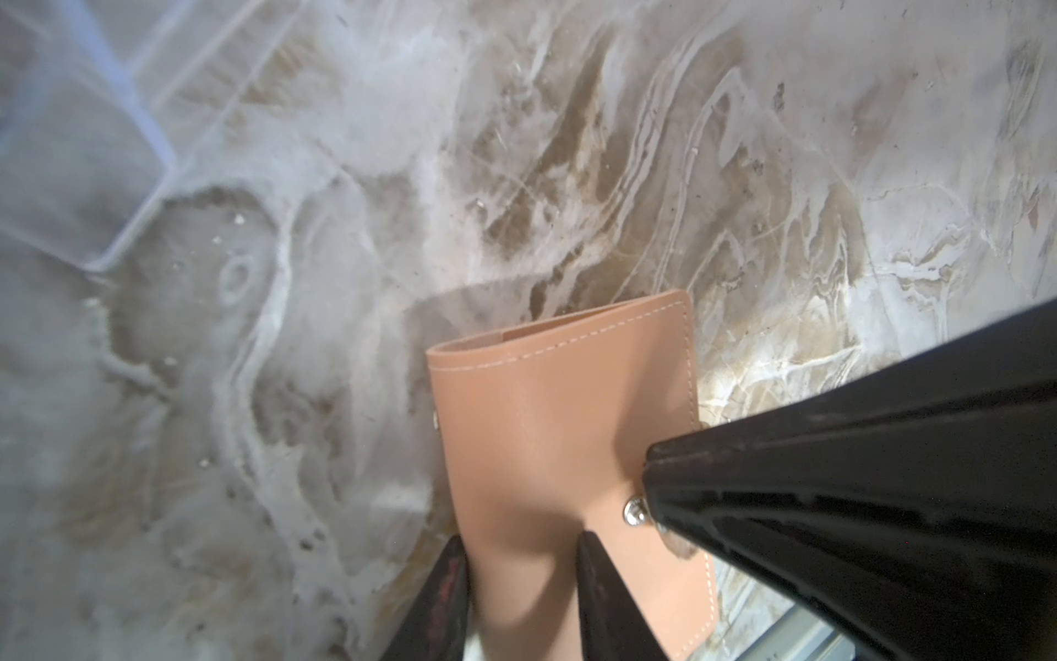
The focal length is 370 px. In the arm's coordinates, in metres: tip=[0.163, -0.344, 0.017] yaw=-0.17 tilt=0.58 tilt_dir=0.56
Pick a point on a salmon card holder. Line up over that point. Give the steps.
Salmon card holder: pixel (560, 428)
Where the gripper would land: (518, 562)
Gap right in the image ≈ 0.005 m
Gap up in the image ≈ 0.034 m
Image right, in the arm's axes = (cos(yaw), sin(yaw)) = (cos(-0.17), sin(-0.17)) = (0.986, -0.169)
Image up, in the arm's axes = (-sin(yaw), cos(yaw)) = (0.169, 0.986)
Move = gap right · image right + gap up · image up = 0.005 · (0.986, -0.169) + 0.034 · (0.169, 0.986) = (0.011, 0.033) m
Target = tip + move = (0.163, -0.344) + (0.011, 0.033) = (0.174, -0.311) m
Length of the move = √(0.011² + 0.033²) = 0.035 m
Lined up to begin with (within 0.02 m)? 0.035 ≥ 0.02, so no
